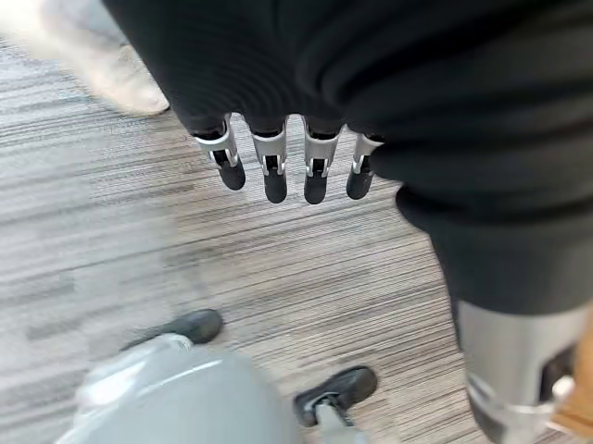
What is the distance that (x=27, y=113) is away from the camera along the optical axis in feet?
1.63

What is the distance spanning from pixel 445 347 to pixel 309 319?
1.005ft

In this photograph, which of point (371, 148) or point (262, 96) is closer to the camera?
point (262, 96)

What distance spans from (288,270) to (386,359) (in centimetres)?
27.3

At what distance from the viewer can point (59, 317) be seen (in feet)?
1.65

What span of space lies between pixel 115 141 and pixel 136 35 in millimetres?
568

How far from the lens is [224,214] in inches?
21.72

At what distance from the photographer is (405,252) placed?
2.036ft

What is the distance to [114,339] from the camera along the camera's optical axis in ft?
1.68

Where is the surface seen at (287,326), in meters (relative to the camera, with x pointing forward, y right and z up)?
(0.560, -0.027, -0.167)

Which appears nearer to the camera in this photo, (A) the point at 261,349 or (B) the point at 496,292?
(B) the point at 496,292

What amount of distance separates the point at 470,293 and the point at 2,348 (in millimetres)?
706

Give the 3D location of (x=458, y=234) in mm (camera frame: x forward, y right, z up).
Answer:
(56, 30, 1)

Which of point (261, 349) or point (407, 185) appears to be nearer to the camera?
point (407, 185)

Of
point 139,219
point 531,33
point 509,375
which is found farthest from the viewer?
point 139,219

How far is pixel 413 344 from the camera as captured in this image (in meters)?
0.61

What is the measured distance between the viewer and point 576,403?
0.49 m

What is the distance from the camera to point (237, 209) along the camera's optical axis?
55.7cm

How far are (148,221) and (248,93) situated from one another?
1.712ft

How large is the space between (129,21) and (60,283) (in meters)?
0.60

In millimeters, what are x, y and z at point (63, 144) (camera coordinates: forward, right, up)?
(505, -416, 168)

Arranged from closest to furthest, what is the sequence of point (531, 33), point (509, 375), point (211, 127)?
point (531, 33) → point (509, 375) → point (211, 127)

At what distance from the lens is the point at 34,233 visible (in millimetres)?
497
